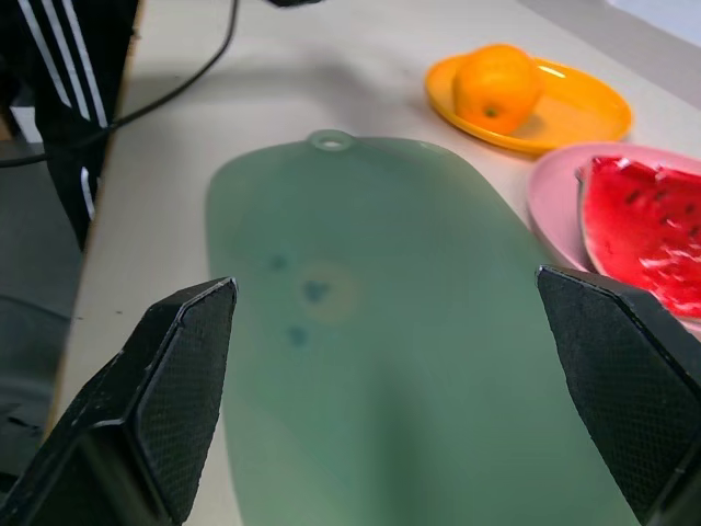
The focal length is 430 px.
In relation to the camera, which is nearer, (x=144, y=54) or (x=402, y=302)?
(x=402, y=302)

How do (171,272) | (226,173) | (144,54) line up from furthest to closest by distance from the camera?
(144,54), (226,173), (171,272)

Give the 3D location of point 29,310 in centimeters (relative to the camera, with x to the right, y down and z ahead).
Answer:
(-30.1, 4.6, 40.6)

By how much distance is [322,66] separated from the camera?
46.7 centimetres

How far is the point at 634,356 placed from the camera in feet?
0.223

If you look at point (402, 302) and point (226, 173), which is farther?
point (226, 173)

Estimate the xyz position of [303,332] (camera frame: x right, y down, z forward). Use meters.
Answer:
(-0.022, 0.037, 0.226)

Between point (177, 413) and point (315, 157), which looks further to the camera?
point (315, 157)

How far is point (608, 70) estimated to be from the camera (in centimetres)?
53.8

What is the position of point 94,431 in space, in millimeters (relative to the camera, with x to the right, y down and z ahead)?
(-32, 21, 54)

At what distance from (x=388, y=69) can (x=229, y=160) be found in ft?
0.789

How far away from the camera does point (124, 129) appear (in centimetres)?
35.4

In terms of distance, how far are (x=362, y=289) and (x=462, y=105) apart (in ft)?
0.704

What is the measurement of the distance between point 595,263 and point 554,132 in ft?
0.653

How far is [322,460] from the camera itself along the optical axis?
180mm

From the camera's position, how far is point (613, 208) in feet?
0.859

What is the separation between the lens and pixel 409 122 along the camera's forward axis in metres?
0.401

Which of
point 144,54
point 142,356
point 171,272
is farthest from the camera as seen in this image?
point 144,54

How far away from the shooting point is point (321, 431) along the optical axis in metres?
0.190

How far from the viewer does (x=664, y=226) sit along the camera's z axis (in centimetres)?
25.9

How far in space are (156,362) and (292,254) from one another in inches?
8.02

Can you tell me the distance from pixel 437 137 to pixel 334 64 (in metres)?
0.168

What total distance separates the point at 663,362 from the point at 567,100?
1.525 ft
